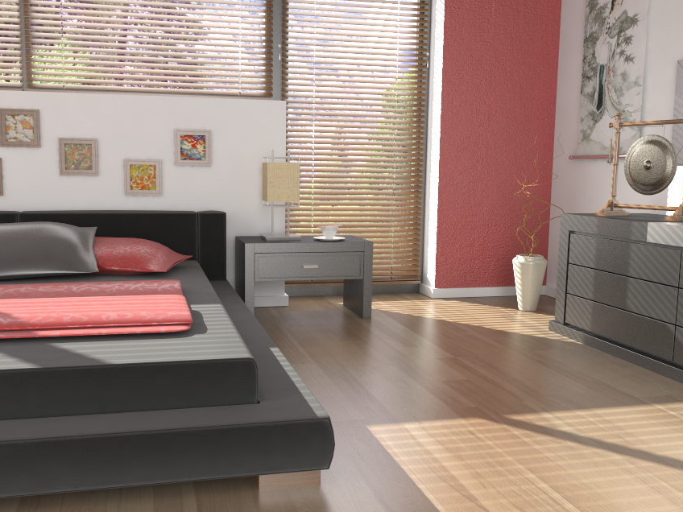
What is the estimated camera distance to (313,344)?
3326 millimetres

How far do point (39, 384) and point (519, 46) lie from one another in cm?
377

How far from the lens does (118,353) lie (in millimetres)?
1903

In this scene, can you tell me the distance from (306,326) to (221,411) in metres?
1.89

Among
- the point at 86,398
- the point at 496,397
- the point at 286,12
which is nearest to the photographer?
the point at 86,398

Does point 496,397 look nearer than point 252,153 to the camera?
Yes

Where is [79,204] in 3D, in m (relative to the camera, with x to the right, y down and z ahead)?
(-1.44, -0.28, 3.88)

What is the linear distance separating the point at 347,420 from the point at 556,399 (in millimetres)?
799

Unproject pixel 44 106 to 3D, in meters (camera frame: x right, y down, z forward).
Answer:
(-1.59, -0.80, 3.77)

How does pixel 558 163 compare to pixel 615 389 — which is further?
pixel 558 163

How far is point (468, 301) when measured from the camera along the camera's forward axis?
4512 mm

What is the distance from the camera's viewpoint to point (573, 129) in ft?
14.8

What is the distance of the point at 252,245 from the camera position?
3713 millimetres

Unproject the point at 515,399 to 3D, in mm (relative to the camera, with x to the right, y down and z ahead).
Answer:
(620, 515, 2574)

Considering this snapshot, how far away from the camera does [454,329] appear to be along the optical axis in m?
3.70

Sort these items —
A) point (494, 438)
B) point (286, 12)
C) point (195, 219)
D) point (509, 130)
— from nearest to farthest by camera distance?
point (494, 438), point (195, 219), point (286, 12), point (509, 130)

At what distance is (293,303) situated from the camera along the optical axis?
170 inches

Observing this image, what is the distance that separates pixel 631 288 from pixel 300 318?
5.51ft

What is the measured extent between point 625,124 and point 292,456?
8.17 ft

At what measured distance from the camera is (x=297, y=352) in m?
3.17

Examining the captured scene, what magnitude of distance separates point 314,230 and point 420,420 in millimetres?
2355

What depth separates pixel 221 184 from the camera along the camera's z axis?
407cm

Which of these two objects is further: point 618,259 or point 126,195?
point 126,195
